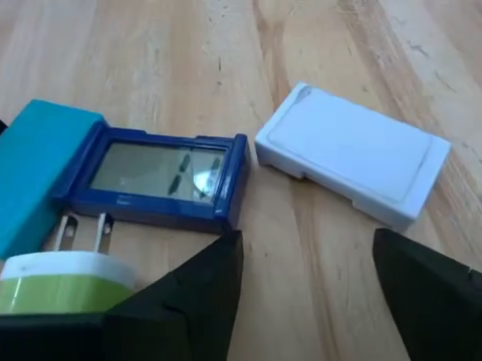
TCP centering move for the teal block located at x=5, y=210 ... 3.7 inches to the left; 0.5 inches up.
